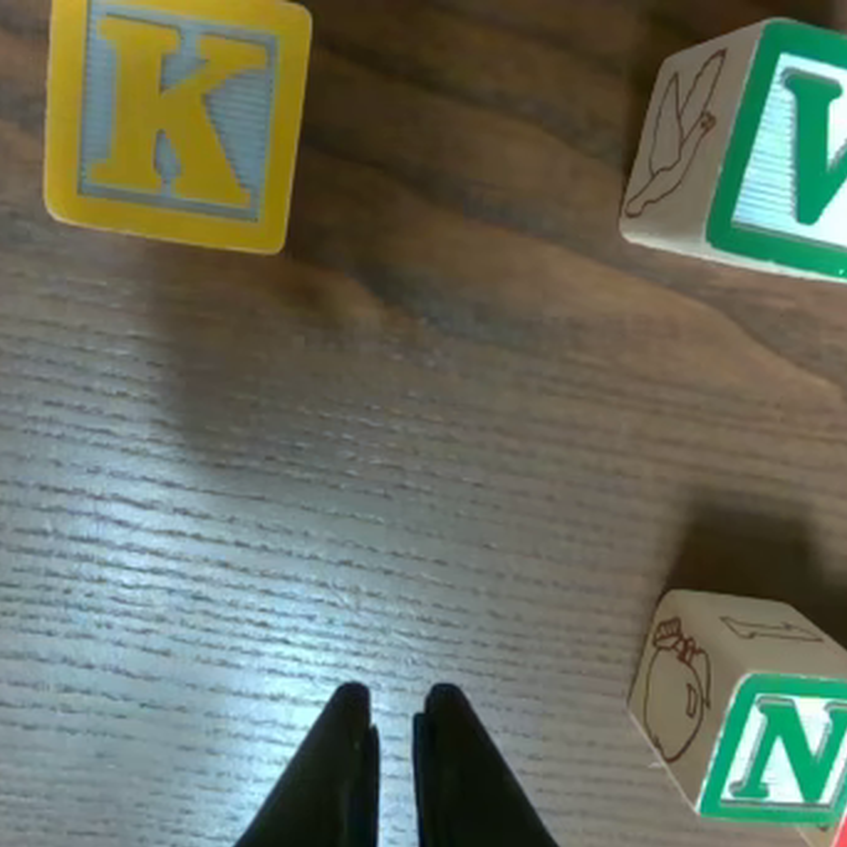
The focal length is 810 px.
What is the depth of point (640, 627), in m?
0.163
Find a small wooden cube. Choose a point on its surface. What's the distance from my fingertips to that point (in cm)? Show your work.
Where the fingertips would meet: at (382, 731), depth ≈ 9.5 cm
Small wooden cube: at (756, 702), depth ≈ 13.4 cm
Ahead = object depth − fingertip depth = 13.4 − 9.5 = 3.9 cm
Right of the fingertips ≈ 6.2 cm
Down from the fingertips ≈ 0.9 cm
Straight-line distance = √(ahead² + right² + down²) = √(3.9² + 6.2² + 0.9²) = 7.4 cm
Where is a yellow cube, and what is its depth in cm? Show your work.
Location: (177, 73)
Opposite edges: (47, 113), (299, 128)
Size in pixels = √((299 − 47)² + (128 − 113)²) = 252 px
Physical size ≈ 3.0 cm
Distance from the camera = focal length × physical size ÷ size in pixels = 810 × 3.0 ÷ 252 = 9.6 cm
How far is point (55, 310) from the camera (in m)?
0.130
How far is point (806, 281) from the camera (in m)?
0.146
